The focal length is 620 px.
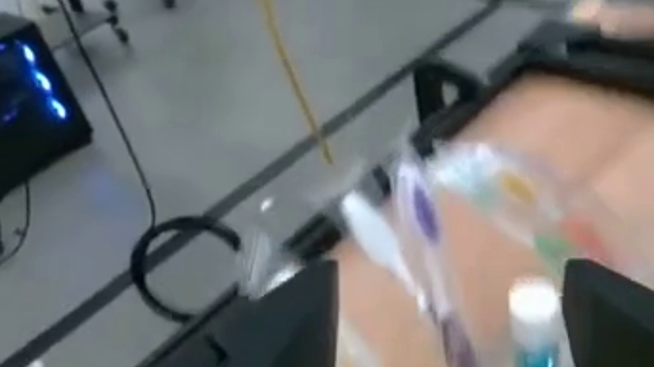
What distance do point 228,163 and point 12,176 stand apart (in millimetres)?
766

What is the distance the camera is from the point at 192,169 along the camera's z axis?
2.104 meters

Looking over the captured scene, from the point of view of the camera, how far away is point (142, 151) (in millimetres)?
2262

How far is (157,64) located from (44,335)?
1.496 metres

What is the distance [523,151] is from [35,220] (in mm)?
1898

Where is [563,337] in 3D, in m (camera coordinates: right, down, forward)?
(0.104, 0.068, 0.265)

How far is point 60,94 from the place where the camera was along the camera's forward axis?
7.451 ft

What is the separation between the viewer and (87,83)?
277.2cm

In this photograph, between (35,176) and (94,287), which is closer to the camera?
(94,287)

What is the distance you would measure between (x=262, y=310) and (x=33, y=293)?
1.890 m

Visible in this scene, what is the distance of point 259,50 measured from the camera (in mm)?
2730

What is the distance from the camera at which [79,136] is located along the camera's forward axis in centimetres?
234.9

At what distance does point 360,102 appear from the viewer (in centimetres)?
221.3

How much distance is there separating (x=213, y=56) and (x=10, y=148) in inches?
35.96

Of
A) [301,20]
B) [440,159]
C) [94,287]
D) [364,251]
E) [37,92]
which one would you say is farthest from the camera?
[301,20]

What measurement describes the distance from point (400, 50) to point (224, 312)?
2181 mm

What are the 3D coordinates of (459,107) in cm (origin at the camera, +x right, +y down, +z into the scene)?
(12.0, -6.8, 54.8)

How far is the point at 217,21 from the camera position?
3073 millimetres

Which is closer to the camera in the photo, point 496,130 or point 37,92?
point 496,130

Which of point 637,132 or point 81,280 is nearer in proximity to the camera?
point 637,132

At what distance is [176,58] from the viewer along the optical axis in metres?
2.821

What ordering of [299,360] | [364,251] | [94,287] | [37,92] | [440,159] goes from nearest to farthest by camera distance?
[299,360], [364,251], [440,159], [94,287], [37,92]

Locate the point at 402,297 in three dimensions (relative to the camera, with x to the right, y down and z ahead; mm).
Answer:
(51, 75, 410)
